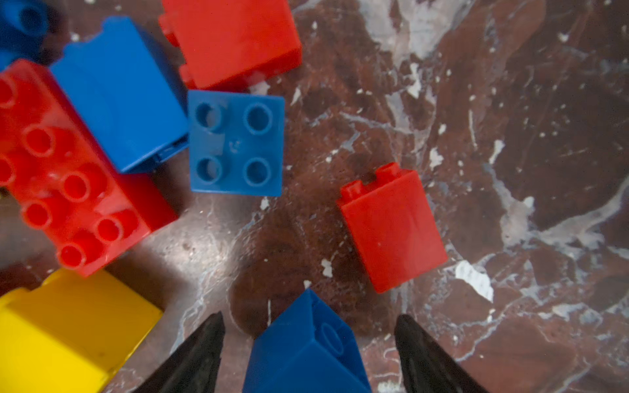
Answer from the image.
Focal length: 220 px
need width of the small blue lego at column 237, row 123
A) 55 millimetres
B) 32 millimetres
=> B
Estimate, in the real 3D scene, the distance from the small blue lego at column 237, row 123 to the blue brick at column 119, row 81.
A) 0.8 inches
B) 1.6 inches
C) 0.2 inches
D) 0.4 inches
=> B
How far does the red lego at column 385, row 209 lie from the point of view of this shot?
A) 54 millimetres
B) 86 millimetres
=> B
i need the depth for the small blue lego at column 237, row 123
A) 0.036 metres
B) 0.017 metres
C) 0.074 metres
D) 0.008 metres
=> C
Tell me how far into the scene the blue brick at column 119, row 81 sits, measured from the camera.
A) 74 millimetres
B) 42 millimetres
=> A
